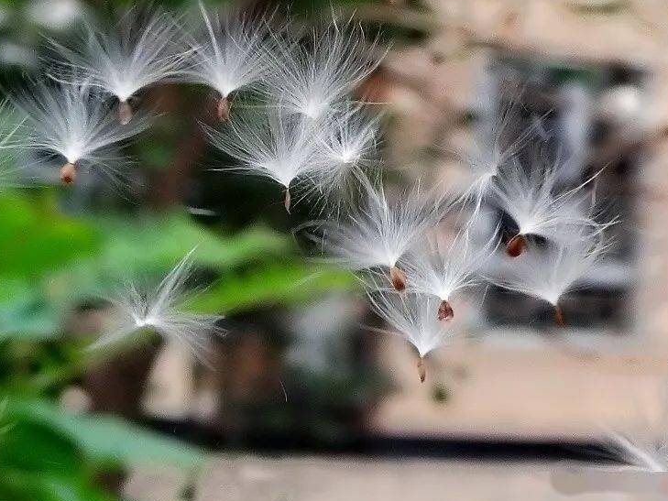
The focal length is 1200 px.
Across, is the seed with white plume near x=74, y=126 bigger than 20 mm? Yes
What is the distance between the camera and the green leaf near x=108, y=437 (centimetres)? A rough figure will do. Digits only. 50
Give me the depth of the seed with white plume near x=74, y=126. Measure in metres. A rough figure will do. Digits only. 0.48
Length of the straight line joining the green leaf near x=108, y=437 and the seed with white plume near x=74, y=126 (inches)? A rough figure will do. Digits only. 5
